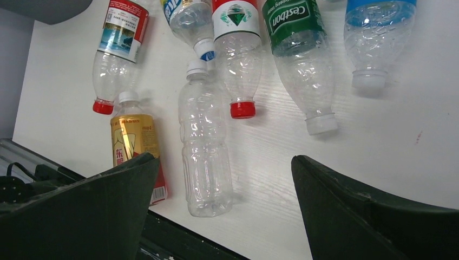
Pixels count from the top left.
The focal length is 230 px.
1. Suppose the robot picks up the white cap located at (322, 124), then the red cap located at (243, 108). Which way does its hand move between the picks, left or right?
left
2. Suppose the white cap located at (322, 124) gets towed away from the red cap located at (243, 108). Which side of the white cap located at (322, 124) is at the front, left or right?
right
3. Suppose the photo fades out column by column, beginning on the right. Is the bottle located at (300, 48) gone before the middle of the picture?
yes
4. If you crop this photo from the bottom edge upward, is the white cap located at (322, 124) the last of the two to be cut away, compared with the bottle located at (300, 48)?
no
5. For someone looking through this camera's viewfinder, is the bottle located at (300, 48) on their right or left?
right
